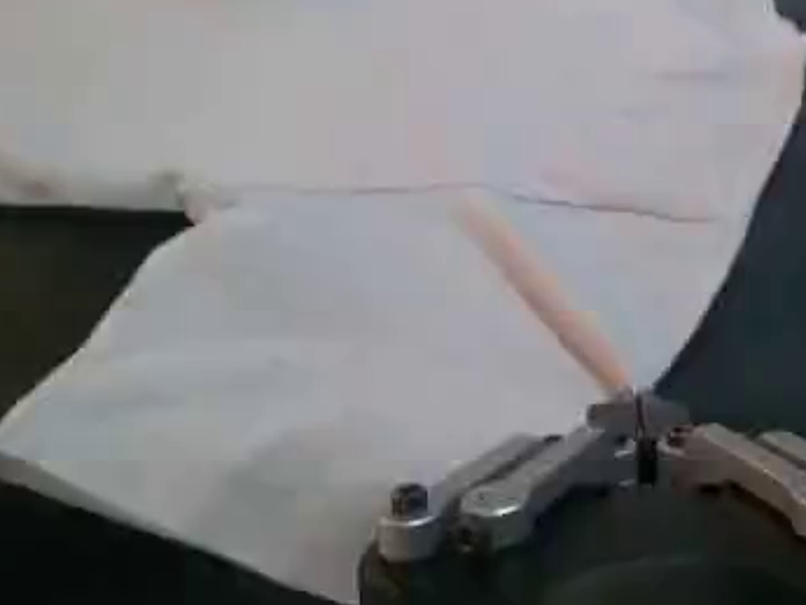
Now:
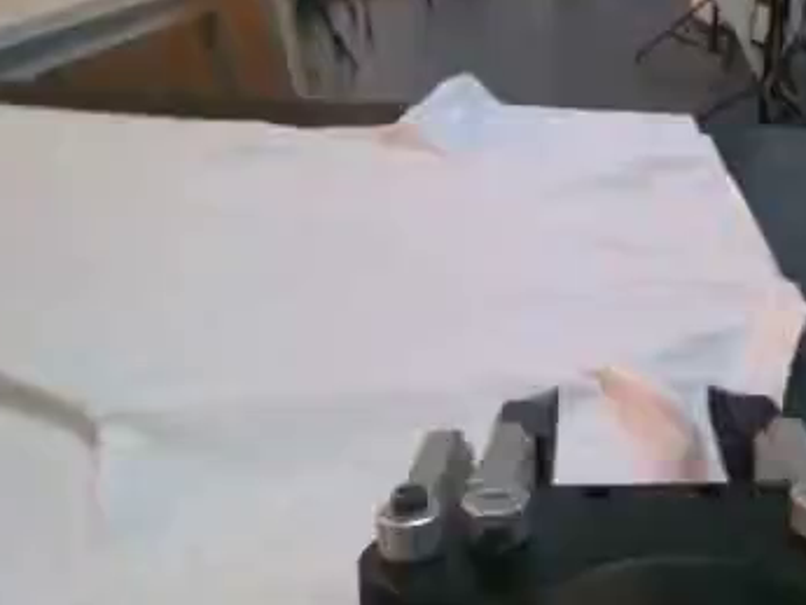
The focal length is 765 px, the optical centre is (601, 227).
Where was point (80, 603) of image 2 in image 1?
[388, 93]
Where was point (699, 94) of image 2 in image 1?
out of view
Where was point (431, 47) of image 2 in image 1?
out of view
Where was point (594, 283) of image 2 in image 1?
out of view
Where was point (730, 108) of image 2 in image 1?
out of view
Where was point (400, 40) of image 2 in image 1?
out of view
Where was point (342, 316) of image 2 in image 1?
out of view
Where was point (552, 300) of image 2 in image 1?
out of view
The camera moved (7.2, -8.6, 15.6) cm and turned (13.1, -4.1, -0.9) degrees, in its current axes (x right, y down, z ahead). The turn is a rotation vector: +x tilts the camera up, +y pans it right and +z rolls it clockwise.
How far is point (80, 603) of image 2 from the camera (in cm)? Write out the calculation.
Match in image 1: (388, 93)
Lens distortion: too large to triangulate
Estimated depth ~ 21.0 cm
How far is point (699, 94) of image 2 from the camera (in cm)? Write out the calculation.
Match in image 1: out of view, so can't triangulate
Estimated depth ~ 316.5 cm
